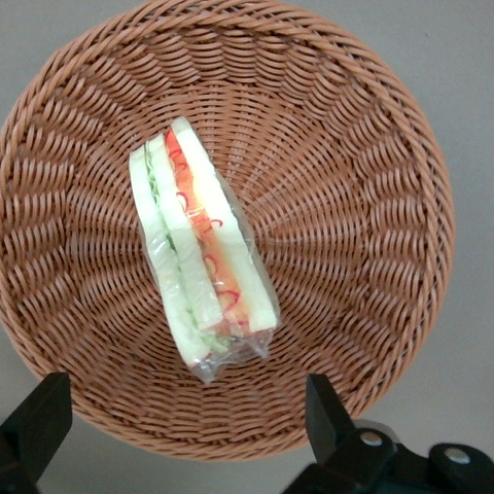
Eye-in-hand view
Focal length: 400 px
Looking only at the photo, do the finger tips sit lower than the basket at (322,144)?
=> Yes.
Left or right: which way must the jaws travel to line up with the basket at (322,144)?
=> Right.
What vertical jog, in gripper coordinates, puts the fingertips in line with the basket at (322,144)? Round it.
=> Up by 11 centimeters.
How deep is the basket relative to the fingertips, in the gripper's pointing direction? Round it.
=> 13 centimeters.
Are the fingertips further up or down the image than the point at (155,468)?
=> Up.
